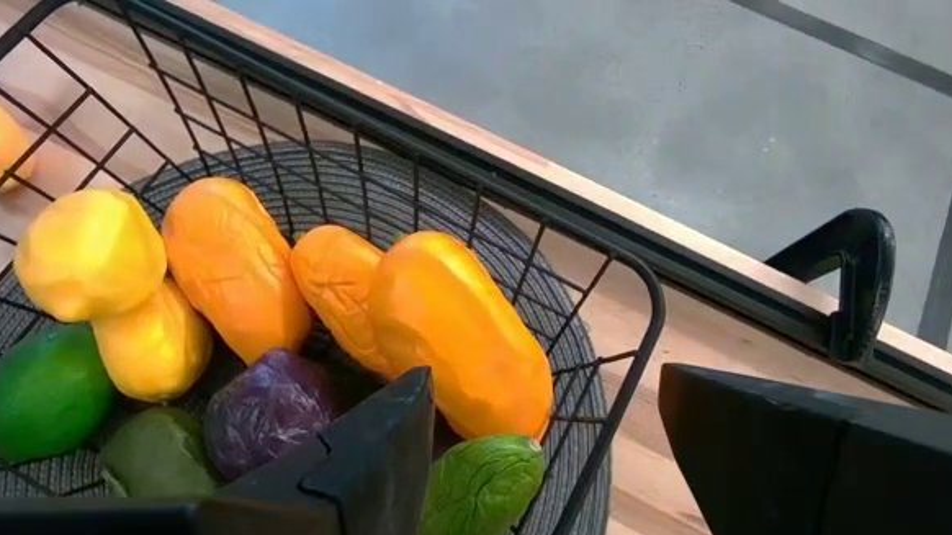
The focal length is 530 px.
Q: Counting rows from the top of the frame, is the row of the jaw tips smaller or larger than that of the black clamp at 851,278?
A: larger
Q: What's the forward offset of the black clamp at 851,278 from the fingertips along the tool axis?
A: 19.8 centimetres
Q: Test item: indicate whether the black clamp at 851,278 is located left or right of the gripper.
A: right
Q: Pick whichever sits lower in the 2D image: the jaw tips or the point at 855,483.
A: the point at 855,483
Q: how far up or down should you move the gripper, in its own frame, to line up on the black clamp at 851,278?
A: 4.3 centimetres down
